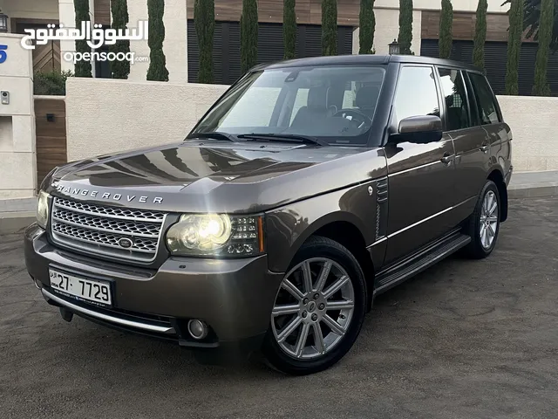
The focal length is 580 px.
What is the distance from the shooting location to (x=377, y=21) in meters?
15.6

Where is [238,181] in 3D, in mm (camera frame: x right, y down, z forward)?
(-200, -140, 2844)

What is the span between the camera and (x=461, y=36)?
1644cm

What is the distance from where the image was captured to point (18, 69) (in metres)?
9.04

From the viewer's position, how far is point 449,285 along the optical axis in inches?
193

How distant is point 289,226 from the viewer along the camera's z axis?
9.53ft

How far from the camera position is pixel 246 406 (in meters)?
2.93

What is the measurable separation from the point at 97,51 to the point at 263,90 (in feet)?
28.6

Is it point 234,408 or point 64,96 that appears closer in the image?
point 234,408

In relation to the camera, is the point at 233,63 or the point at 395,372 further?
the point at 233,63

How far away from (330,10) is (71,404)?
1070 cm

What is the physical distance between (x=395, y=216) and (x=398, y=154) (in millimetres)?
417

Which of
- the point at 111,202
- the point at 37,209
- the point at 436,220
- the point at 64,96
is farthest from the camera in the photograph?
the point at 64,96

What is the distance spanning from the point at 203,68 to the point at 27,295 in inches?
289

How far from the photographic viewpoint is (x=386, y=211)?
12.1 feet

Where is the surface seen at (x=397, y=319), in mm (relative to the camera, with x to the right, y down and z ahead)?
(852, 789, 4148)

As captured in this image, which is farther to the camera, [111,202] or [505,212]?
[505,212]

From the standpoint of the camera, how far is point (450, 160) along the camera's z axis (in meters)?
4.55

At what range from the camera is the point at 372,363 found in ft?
11.2

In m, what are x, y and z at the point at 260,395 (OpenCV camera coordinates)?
(-0.10, 0.98, 3.04)

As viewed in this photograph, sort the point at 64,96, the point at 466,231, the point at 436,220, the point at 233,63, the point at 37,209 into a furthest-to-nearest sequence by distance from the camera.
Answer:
the point at 233,63 → the point at 64,96 → the point at 466,231 → the point at 436,220 → the point at 37,209

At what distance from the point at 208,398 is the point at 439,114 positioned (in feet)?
9.52

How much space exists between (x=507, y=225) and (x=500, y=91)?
11.1 metres
